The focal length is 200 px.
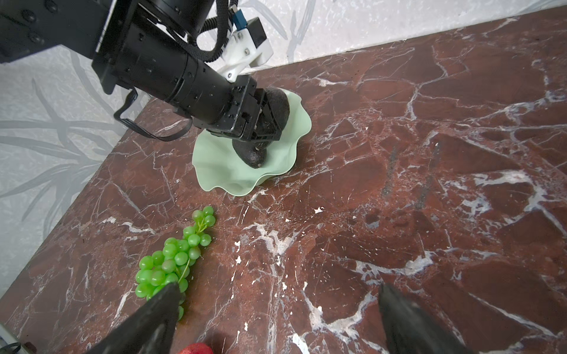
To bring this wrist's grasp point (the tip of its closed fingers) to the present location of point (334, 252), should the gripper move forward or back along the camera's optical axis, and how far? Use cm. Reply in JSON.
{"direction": "forward", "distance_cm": 17.5}

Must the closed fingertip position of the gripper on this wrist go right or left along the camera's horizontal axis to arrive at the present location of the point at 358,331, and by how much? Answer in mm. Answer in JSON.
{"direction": "right", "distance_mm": 93}

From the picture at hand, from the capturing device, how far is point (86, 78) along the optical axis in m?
0.64

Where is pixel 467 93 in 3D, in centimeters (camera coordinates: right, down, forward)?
(30.7, -12.8, 32.0)

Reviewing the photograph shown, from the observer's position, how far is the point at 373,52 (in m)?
0.45

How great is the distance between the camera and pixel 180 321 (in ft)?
0.96

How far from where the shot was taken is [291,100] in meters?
0.36

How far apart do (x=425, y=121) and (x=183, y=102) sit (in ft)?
1.17

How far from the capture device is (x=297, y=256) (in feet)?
0.93

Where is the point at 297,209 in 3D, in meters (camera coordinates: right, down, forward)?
(0.035, 0.048, 0.319)

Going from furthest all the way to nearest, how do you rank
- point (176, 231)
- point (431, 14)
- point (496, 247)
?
point (431, 14) → point (176, 231) → point (496, 247)

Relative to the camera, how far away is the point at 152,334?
2.96 inches

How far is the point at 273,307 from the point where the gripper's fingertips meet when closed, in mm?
199

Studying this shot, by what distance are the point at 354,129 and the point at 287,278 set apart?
0.26m

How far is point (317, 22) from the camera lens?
49.1cm

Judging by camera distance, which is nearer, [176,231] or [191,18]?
[191,18]

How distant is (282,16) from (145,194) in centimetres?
53.1

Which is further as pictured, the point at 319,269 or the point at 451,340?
the point at 319,269

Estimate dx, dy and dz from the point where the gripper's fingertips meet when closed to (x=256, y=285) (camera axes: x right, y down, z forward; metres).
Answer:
(-0.027, 0.091, 0.188)

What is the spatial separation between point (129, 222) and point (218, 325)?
31.9cm

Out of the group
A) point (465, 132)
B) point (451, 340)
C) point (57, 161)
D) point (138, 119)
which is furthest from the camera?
point (138, 119)

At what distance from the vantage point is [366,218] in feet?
0.91

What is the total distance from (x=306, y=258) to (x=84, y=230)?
0.56 m

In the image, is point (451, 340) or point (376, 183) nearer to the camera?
point (451, 340)

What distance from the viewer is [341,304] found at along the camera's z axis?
0.778 feet

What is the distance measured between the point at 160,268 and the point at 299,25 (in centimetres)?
57.9

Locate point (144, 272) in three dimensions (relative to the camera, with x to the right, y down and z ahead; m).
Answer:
(-0.186, 0.126, 0.283)
